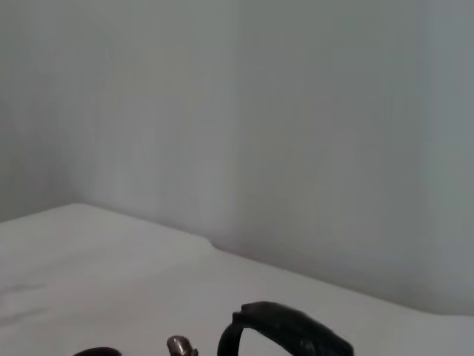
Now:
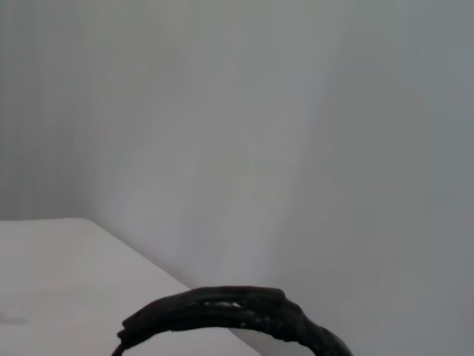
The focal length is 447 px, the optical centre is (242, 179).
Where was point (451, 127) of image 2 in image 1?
[334, 28]
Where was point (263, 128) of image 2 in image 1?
[198, 76]
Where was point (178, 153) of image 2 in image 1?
[137, 120]
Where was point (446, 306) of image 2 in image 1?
[367, 171]
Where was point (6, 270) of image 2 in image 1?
[19, 253]
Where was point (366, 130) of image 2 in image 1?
[275, 51]
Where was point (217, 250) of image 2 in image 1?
[192, 191]
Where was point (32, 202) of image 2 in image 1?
[28, 205]
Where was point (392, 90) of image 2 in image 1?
[285, 12]
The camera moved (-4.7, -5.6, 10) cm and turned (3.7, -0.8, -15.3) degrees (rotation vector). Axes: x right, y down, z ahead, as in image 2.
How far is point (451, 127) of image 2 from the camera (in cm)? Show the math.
Same point in image 1: (334, 28)
Lens distortion: small
With the camera's turn undone = (334, 28) rotated by (-3.7, 0.8, 15.3) degrees = (371, 88)
Shift in x = 371 − 451 = -80 px
Pixels from centre = 371 − 242 = 129 px
Depth = (focal length × move right − pixels from centre × move ahead) ÷ shift = (447 × (-4.7) − 129 × 10) ÷ (-80) = (-2100.9 − 1290) ÷ (-80) = -3390.9 ÷ (-80) = 42.4 cm
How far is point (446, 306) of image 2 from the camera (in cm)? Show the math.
Same point in image 1: (367, 171)
Lens distortion: small
With the camera's turn undone = (367, 171) rotated by (-3.7, 0.8, 15.3) degrees = (368, 234)
Shift in x = 368 − 446 = -78 px
Pixels from centre = 368 − 242 = 126 px
Depth = (focal length × move right − pixels from centre × move ahead) ÷ shift = (447 × (-4.7) − 126 × 10) ÷ (-78) = (-2100.9 − 1260) ÷ (-78) = -3360.9 ÷ (-78) = 43.1 cm
